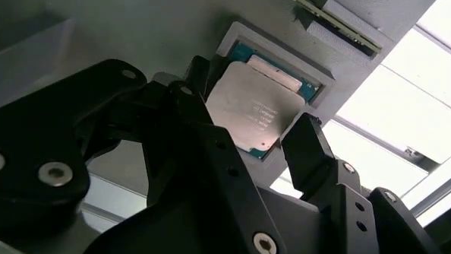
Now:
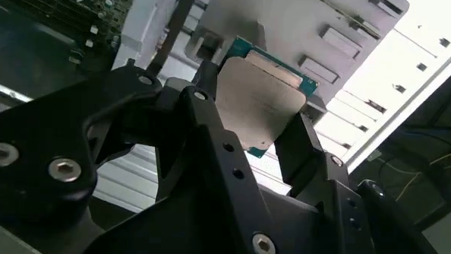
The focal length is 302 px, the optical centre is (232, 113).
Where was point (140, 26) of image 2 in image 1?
out of view
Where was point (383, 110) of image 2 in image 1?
hidden
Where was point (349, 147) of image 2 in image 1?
out of view
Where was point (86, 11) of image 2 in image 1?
out of view
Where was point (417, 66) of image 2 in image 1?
out of view
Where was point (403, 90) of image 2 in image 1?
[432, 165]
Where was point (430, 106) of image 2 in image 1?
hidden
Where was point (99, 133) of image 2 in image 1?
on the gripper
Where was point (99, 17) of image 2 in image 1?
out of view
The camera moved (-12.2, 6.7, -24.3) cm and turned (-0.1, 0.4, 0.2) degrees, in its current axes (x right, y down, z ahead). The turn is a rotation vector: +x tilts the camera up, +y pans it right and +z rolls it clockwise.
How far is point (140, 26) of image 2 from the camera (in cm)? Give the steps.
In image 1: out of view, so can't triangulate
Depth by eye ≈ 23.1 cm
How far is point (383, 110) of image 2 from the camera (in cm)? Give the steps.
In image 1: hidden, so can't triangulate
Depth by eye ≈ 45.5 cm
